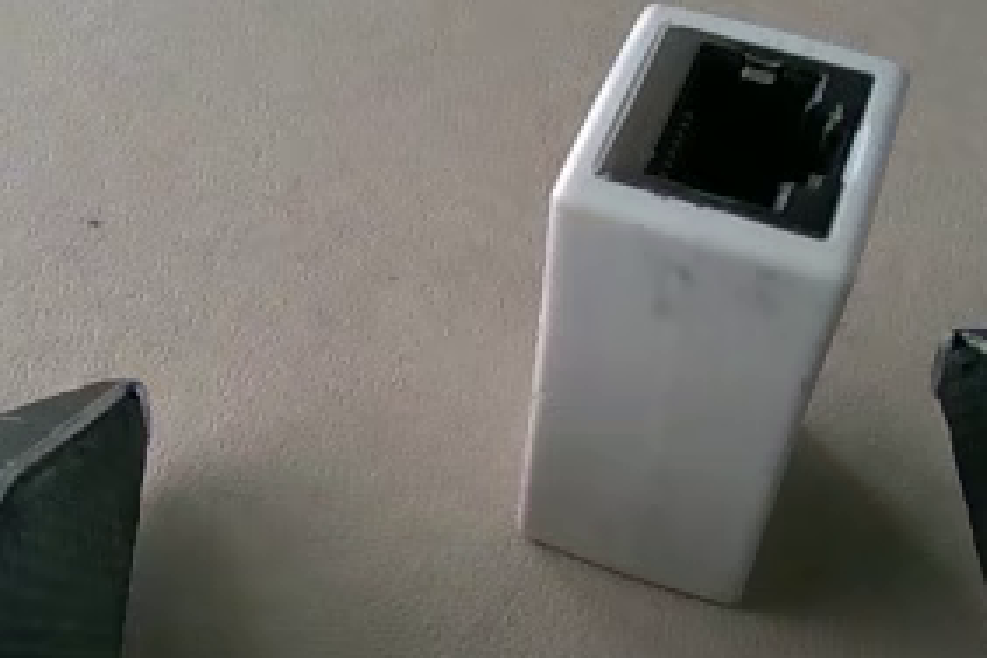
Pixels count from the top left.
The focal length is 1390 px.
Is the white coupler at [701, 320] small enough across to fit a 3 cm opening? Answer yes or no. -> Yes.
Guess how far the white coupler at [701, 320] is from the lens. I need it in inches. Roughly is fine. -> 3 in.
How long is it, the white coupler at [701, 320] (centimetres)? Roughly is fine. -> 4 cm.
